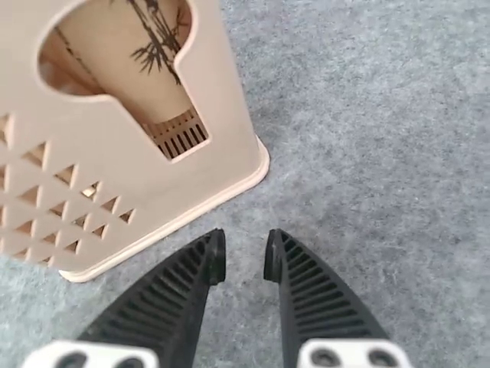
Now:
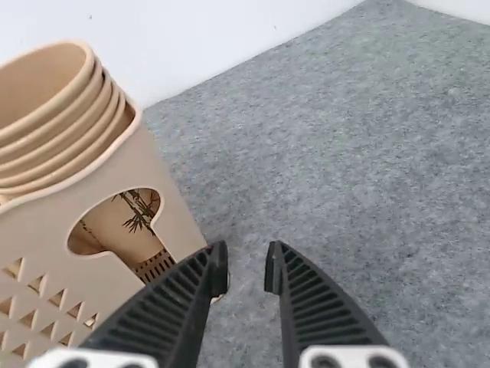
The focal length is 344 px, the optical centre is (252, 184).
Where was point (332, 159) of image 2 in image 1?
[430, 23]
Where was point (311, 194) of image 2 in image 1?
[392, 68]
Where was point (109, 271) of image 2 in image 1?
[111, 128]
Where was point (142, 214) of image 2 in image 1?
[161, 43]
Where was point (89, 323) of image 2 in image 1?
[88, 193]
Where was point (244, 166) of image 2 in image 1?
[303, 22]
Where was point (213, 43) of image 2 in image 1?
out of view
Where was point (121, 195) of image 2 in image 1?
out of view
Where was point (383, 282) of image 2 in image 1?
[478, 197]
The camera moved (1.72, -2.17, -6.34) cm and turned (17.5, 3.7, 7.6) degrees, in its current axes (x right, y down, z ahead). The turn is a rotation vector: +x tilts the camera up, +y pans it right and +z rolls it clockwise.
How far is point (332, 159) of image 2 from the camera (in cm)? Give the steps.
In image 1: (430, 23)
Lens distortion: small
Without the rotation = (430, 23) rotated by (-17.5, -3.7, -7.6) degrees = (374, 123)
Shift in x = 374 - 332 = 42 px
Pixels from centre = 374 - 252 = 122 px
Depth = (focal length * move right - pixels from centre * move ahead) / shift = (344 * 1.72 - 122 * (-6.34)) / 42 = (591.68 - (-773.48)) / 42 = 1365.16 / 42 = 32.5 cm
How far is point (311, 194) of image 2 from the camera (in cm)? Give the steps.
In image 1: (392, 68)
Lens distortion: small
Without the rotation = (392, 68) rotated by (-17.5, -3.7, -7.6) degrees = (351, 164)
Shift in x = 351 - 311 = 40 px
Pixels from centre = 351 - 252 = 99 px
Depth = (focal length * move right - pixels from centre * move ahead) / shift = (344 * 1.72 - 99 * (-6.34)) / 40 = (591.68 - (-627.66)) / 40 = 1219.34 / 40 = 30.5 cm
